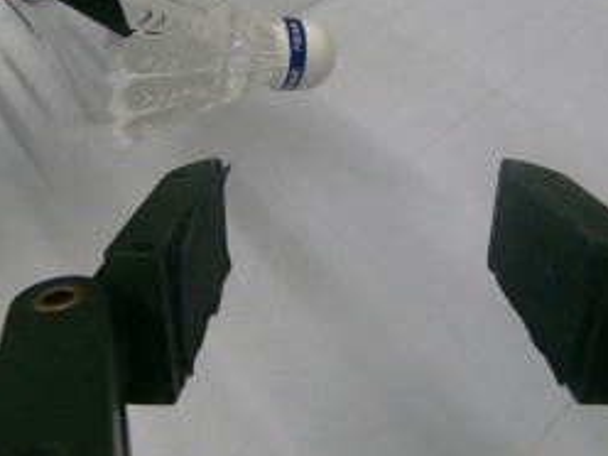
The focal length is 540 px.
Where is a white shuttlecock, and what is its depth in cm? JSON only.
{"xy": [202, 55], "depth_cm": 16.3}
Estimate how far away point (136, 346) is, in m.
0.074
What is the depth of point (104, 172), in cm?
27.1
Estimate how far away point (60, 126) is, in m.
0.294
